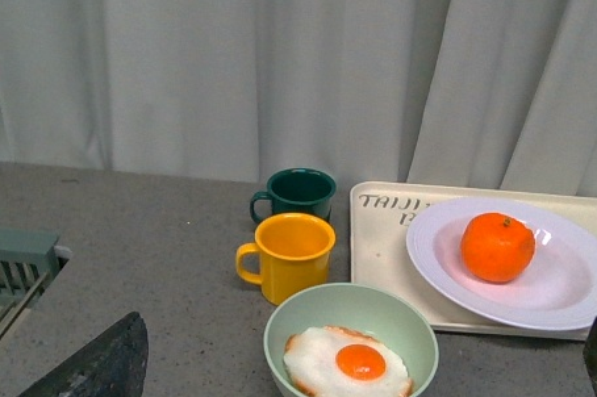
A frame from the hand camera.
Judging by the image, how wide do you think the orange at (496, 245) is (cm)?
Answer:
7.1 centimetres
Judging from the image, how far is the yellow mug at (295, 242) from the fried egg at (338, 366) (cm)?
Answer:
15.6 centimetres
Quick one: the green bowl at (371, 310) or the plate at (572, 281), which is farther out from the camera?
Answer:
the plate
